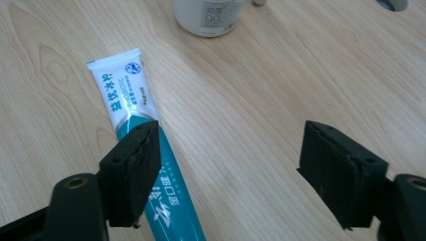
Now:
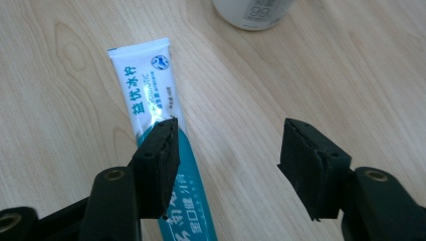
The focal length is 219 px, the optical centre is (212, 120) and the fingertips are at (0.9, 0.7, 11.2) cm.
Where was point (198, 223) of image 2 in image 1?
[176, 197]
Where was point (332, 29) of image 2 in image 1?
[279, 30]
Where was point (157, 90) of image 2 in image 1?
[131, 90]
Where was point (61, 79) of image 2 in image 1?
[47, 92]
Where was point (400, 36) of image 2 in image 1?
[337, 31]
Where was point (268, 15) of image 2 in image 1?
[220, 22]
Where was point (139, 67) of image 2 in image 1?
[114, 74]
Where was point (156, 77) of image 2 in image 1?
[130, 80]
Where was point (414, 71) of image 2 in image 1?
[353, 58]
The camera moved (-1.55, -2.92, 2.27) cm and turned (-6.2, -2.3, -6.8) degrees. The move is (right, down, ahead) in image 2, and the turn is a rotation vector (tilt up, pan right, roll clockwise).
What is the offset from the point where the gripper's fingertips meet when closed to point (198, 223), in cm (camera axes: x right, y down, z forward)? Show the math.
Match in image 1: (176, 197)
Lens distortion: small
With the camera's turn undone = (176, 197) rotated by (6.2, 2.3, 6.8) degrees = (179, 167)
Shift in y = 167 - 223 = -56 px
Pixels from centre = 167 - 120 = 47 px
Depth = (focal length · move down - pixels from centre · move ahead) / shift = (219 · (-2.92) - 47 · 2.27) / (-56) = (-639.48 - 106.69) / (-56) = -746.17 / (-56) = 13.3 cm
Right of the camera = (x - centre x) · depth / focal length = (198 - 212) · 13.3 / 219 = -0.9 cm
Down from the camera = (y - centre y) · depth / focal length = (223 - 120) · 13.3 / 219 = 6.3 cm
From the fingertips = (right, down, depth) - fingertips = (-0.9, 6.3, 13.3) - (0.9, 0.7, 11.2) = (-1.8, 5.6, 2.1) cm
Between the fingers? no
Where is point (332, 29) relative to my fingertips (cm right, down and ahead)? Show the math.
Match in image 1: (279, 30)
Lens distortion: small
With the camera's turn undone = (279, 30) rotated by (6.2, 2.3, 6.8) degrees = (305, 9)
Shift in x = 305 - 332 = -27 px
Pixels from centre = 305 - 212 = 93 px
Depth = (focal length · move right - pixels from centre · move ahead) / shift = (219 · (-1.55) - 93 · 2.27) / (-27) = (-339.45 - 211.11) / (-27) = -550.56 / (-27) = 20.4 cm
Right of the camera = (x - centre x) · depth / focal length = (332 - 212) · 20.4 / 219 = 11.2 cm
Down from the camera = (y - centre y) · depth / focal length = (29 - 120) · 20.4 / 219 = -8.5 cm
From the fingertips = (right, down, depth) - fingertips = (11.2, -8.5, 20.4) - (0.9, 0.7, 11.2) = (10.3, -9.2, 9.2) cm
Between the fingers? no
